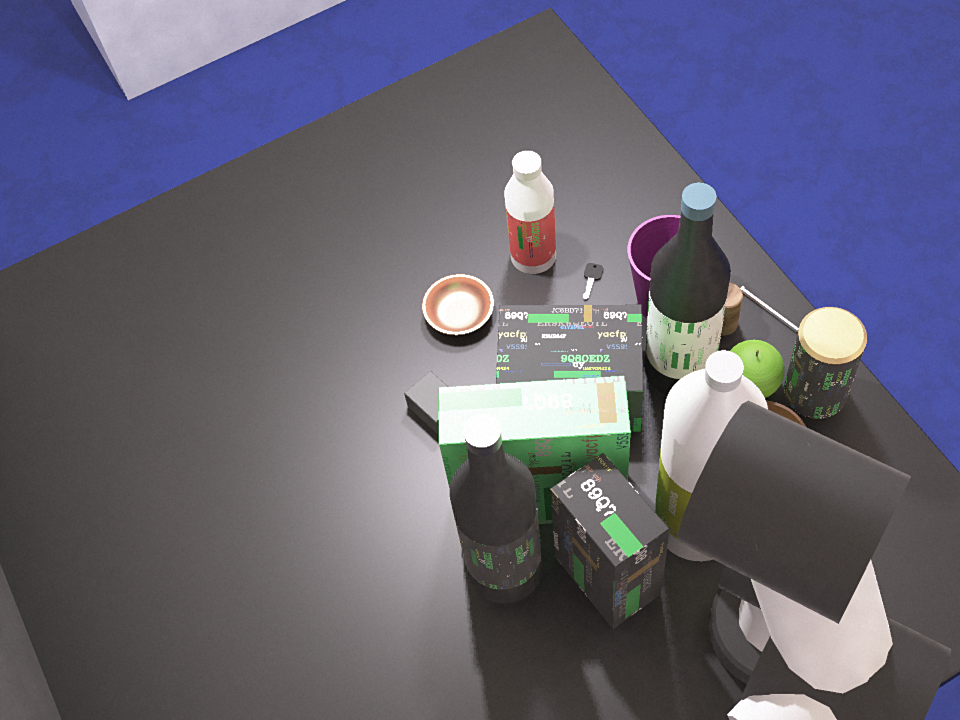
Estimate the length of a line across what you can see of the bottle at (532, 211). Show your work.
Actual size ≈ 5.1 cm
Endpoints: (506, 214), (553, 210)
Size in pixels = √((553 − 506)² + (214 − 210)²) = 47 px
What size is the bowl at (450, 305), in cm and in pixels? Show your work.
Actual size ≈ 7.8 cm
Endpoints: (423, 305), (492, 305)
Size in pixels = 492 − 423 = 69 px
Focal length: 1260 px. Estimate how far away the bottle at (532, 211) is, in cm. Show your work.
Distance = focal length × actual size / size in pixels = 1260 × 5.1 / 47 = 136.7 cm
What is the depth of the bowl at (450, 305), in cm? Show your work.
Distance = focal length × actual size / size in pixels = 1260 × 7.8 / 69 = 142.4 cm
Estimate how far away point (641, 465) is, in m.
1.321
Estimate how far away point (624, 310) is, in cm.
131.4
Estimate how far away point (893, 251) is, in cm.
232.1
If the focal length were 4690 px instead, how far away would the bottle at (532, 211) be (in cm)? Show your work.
Distance = focal length × actual size / size in pixels = 4690 × 5.1 / 47 = 508.9 cm
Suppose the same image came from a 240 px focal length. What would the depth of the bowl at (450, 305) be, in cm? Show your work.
Distance = focal length × actual size / size in pixels = 240 × 7.8 / 69 = 27.1 cm
